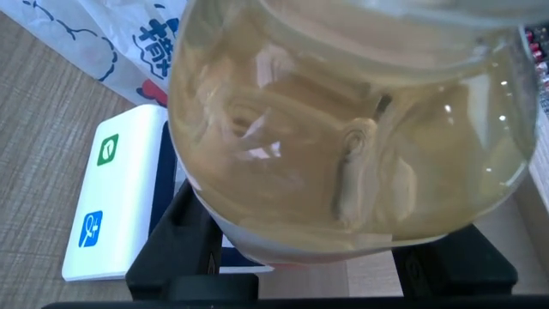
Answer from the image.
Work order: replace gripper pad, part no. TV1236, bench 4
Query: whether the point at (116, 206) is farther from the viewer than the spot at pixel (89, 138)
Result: Nope
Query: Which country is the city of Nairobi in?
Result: Kenya
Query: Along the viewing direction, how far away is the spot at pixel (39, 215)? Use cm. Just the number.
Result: 14.3
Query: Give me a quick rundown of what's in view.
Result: A rounded clear container with a pale yellowish-brown look is right in front of the camera, with black gripper parts on either side below it. To its left are a white item with green and blue square logos and a white plastic bag with blue print. They rest on a wood-grain surface.
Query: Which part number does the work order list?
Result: The part number is TV1236.
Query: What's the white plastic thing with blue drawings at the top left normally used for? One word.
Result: carrying
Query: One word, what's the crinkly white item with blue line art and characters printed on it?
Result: bag
